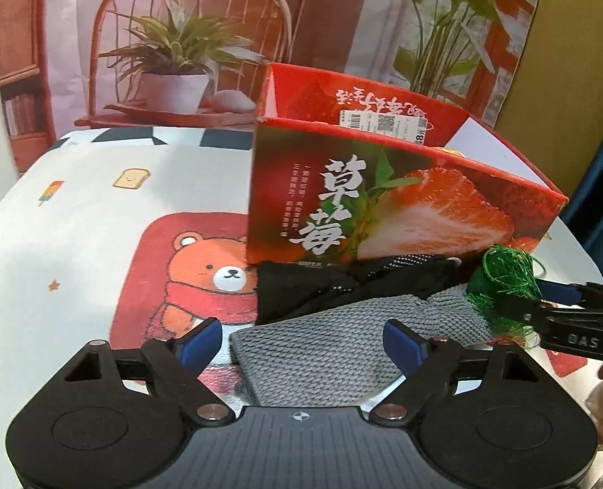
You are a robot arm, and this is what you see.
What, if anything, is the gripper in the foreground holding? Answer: Nothing
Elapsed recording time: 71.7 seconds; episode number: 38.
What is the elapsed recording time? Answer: The elapsed recording time is 71.7 seconds.
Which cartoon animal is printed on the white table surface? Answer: A bear
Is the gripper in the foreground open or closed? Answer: Open
Compute the depth of the table at x=85, y=253 in camera coordinates. Measure in inches. Answer: Approximately 8.6 in.
